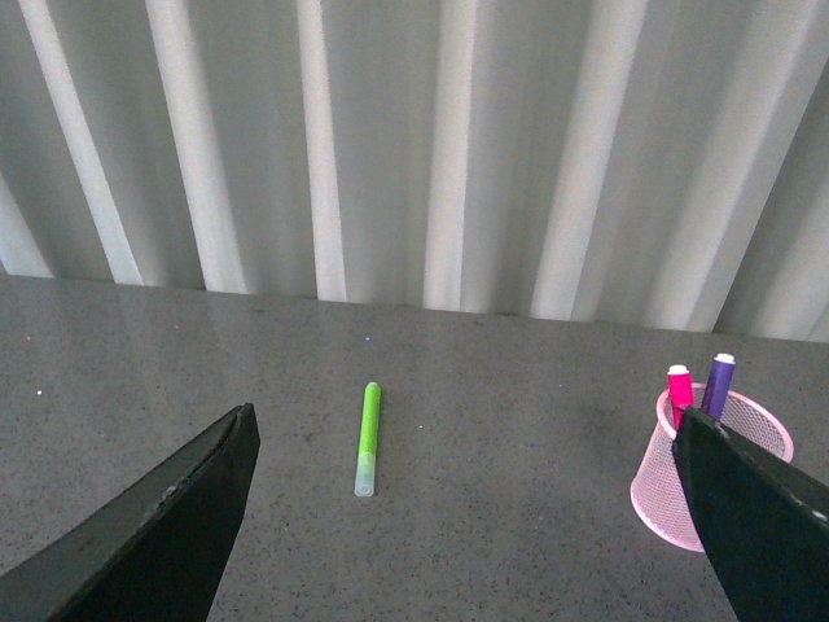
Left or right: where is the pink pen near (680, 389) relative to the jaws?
Right
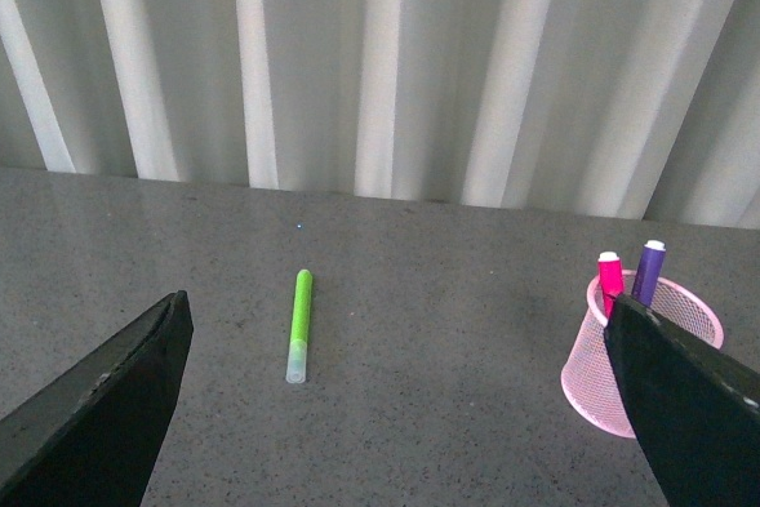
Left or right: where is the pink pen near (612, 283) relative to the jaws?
Right
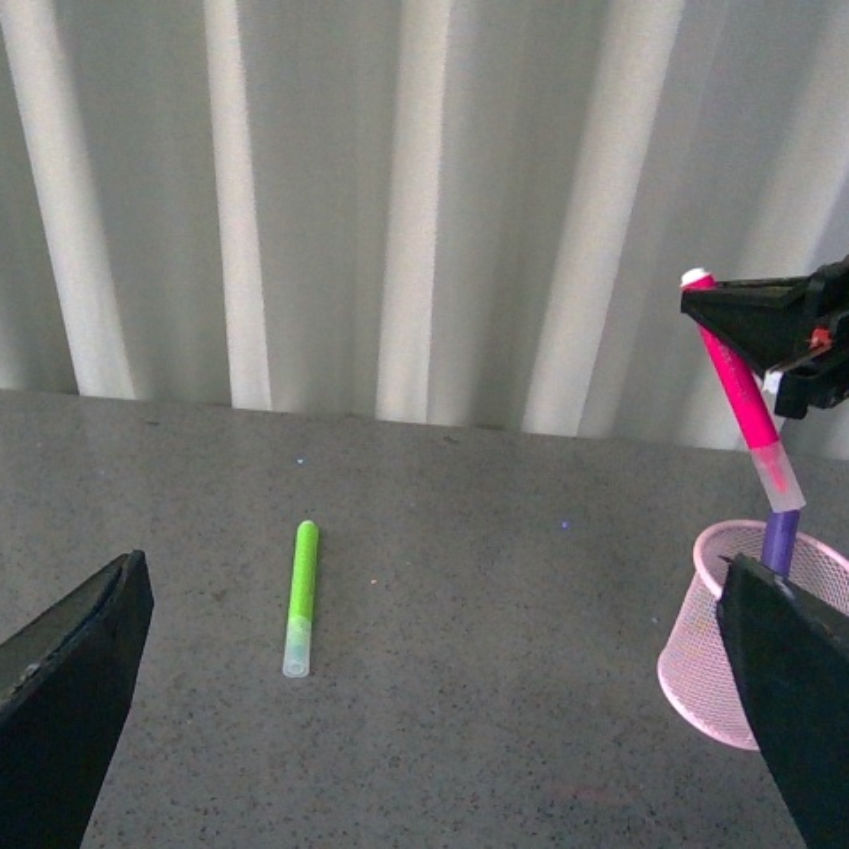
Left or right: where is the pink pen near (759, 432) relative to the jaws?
Right
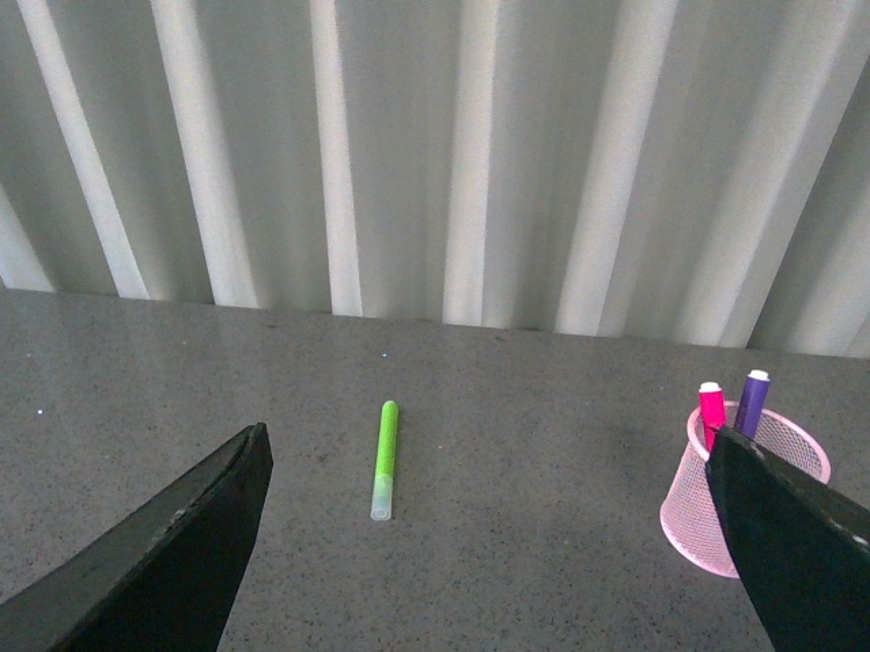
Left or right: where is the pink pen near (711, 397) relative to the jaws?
Right
